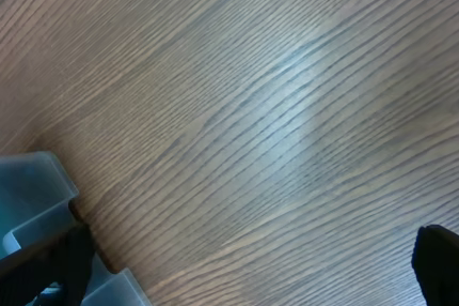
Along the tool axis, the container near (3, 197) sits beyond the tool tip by 19 centimeters.
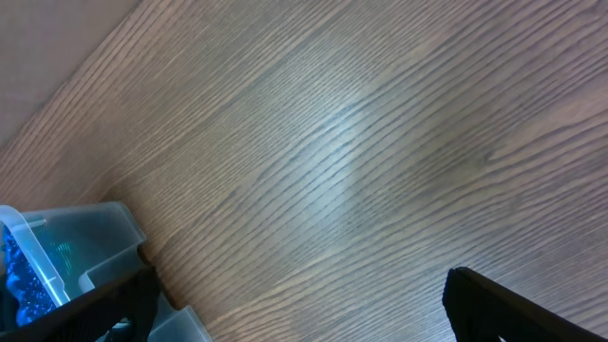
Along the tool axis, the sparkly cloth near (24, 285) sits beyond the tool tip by 15 centimeters.
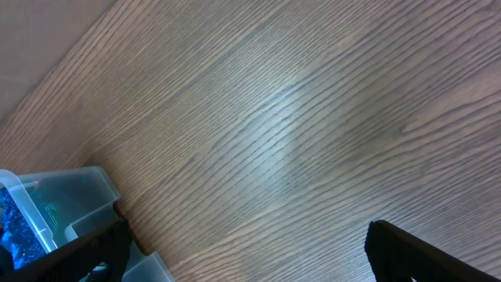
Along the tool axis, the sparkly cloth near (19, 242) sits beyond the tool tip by 15 centimeters.
